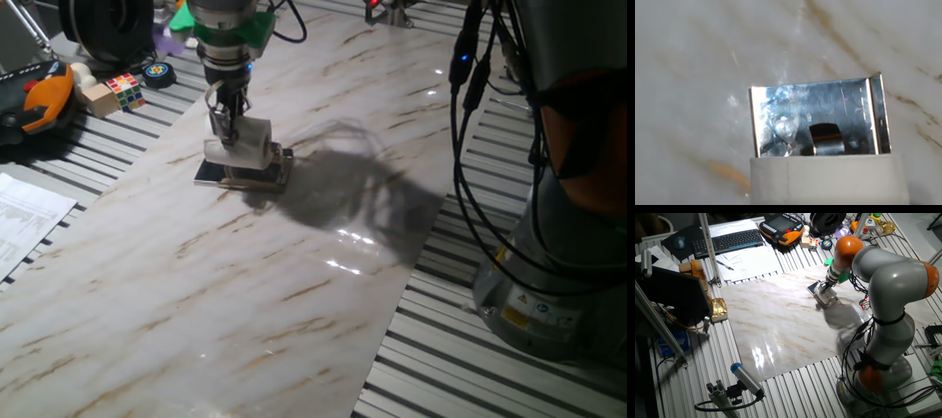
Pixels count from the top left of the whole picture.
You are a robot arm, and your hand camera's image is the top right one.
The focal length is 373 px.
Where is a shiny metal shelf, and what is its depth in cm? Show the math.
Position in the image: (817, 113)
Edge pixels: (752, 126), (885, 114)
Size in the image = √((885 − 752)² + (126 − 114)²) = 134 px
Actual size ≈ 10.5 cm
Distance from the camera = focal length × actual size ÷ size in the image = 373 × 10.5 ÷ 134 = 29.2 cm
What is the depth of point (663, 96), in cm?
29.5
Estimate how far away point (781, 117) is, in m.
0.292
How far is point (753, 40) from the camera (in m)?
0.300
